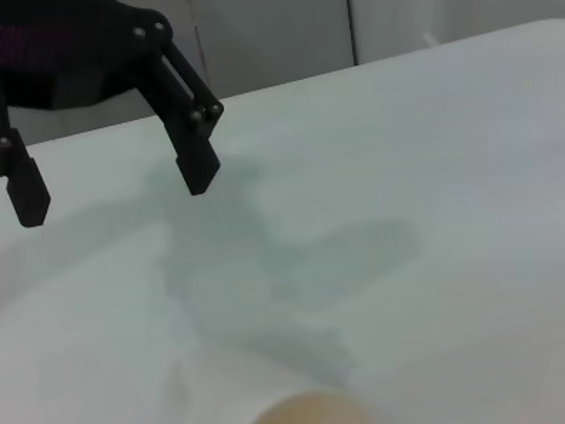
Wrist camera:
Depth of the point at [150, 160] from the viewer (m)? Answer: 0.691
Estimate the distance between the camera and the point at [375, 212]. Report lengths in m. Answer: 0.579
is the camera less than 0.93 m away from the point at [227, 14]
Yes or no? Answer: No
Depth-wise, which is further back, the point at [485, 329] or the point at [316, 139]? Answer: point at [316, 139]
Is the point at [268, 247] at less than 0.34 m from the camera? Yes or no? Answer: No
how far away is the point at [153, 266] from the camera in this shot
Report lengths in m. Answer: 0.558
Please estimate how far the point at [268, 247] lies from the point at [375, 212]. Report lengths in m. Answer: 0.077
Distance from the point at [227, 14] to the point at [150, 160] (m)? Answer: 1.395
